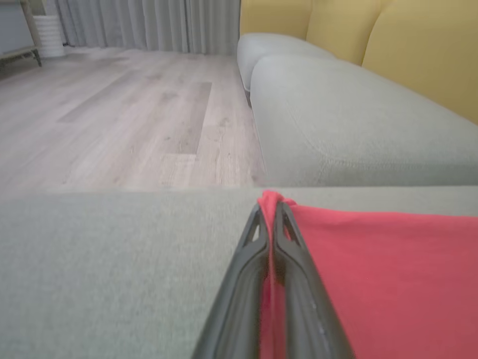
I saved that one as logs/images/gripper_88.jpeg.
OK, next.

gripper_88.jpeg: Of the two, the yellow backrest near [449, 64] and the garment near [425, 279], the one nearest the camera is the garment.
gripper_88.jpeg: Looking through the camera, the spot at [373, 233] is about 19.8 centimeters away.
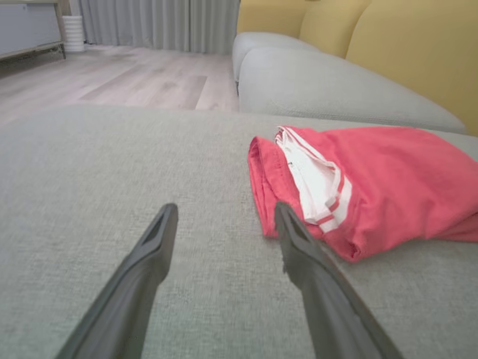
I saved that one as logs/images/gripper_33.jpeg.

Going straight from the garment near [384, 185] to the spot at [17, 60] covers 314.8 centimeters.
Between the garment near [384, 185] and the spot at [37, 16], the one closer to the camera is the garment near [384, 185].
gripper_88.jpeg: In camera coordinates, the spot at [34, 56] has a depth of 246.4 centimeters.
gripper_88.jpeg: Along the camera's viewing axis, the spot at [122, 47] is 313.2 centimeters out.
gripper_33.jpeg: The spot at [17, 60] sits 214.0 centimeters from the camera.
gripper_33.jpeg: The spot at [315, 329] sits 6.9 centimeters from the camera.
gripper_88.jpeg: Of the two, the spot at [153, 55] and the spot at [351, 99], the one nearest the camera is the spot at [351, 99].
